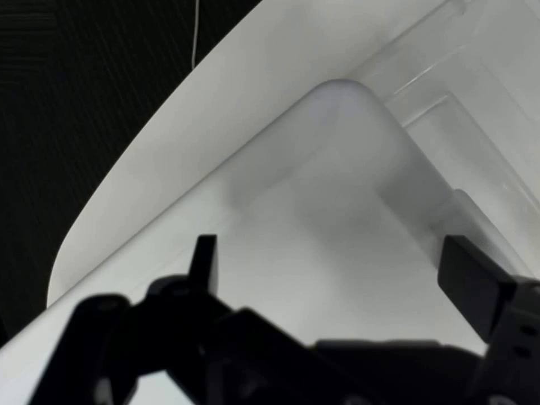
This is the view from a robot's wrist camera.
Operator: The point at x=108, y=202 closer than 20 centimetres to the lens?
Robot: Nope.
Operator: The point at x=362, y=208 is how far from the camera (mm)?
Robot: The camera is 179 millimetres from the point at x=362, y=208.
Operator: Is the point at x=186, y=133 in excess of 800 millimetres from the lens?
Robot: Nope.
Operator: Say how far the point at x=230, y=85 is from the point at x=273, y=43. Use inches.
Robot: Estimated: 1.8 inches.
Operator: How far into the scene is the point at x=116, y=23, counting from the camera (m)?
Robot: The camera is 1.227 metres from the point at x=116, y=23.
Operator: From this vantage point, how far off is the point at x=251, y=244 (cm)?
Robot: Estimated at 19.0 centimetres.
